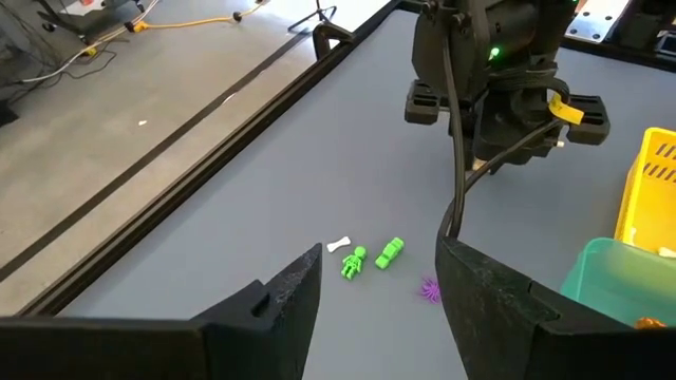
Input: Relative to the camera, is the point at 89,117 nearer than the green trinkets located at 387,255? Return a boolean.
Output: False
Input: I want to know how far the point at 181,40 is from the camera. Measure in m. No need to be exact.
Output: I'd say 2.45 metres.
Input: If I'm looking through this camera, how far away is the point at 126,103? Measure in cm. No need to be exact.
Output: It's 209 centimetres away.
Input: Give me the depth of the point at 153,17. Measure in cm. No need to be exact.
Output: It's about 275 centimetres away.
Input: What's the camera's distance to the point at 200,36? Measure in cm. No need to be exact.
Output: Looks like 245 centimetres.
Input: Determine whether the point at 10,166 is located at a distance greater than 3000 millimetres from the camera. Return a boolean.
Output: False
